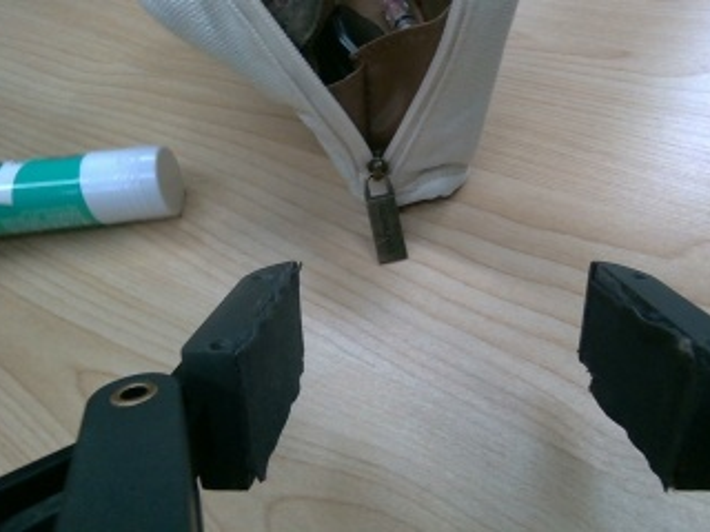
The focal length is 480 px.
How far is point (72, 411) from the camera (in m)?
0.139
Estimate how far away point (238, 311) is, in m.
0.077
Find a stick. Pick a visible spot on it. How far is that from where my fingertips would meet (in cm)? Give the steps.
Where the fingertips would meet: pixel (440, 302), depth: about 11.2 cm
Stick: pixel (56, 191), depth: about 16.4 cm
Ahead = object depth - fingertip depth = 16.4 - 11.2 = 5.2 cm
Right of the fingertips: about -12.7 cm
Down from the fingertips: about -3.4 cm
Distance = sqrt(ahead^2 + right^2 + down^2) = sqrt(5.2^2 + (-12.7)^2 + (-3.4)^2) = 14.1 cm
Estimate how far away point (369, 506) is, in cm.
11.6
